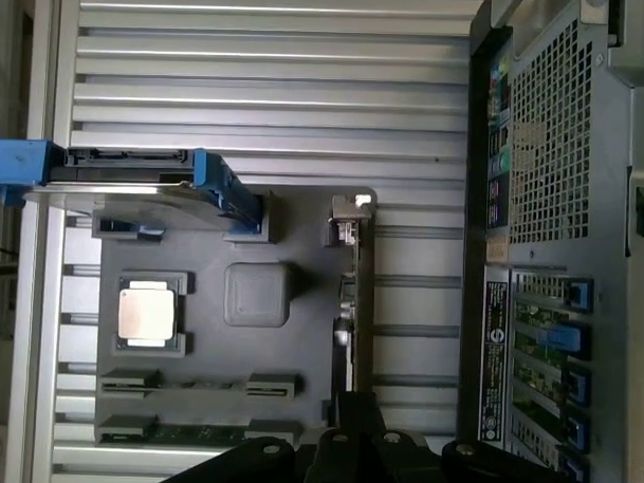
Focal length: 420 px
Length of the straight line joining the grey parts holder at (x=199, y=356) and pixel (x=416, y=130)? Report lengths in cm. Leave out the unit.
25.1

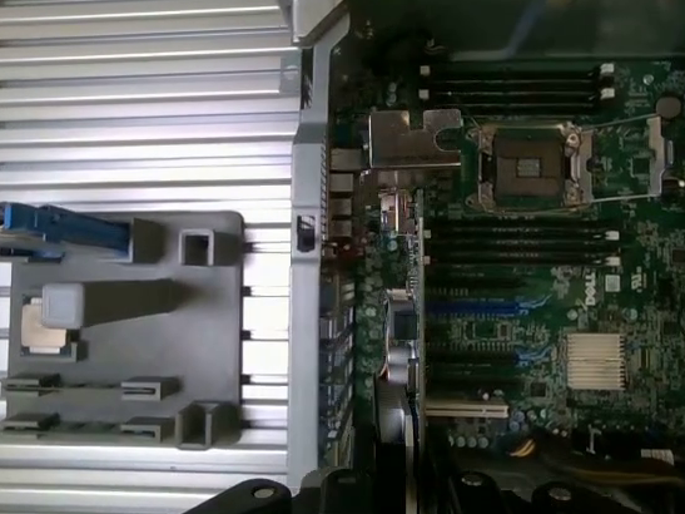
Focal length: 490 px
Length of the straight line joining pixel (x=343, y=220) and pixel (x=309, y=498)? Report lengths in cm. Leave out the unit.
31.9

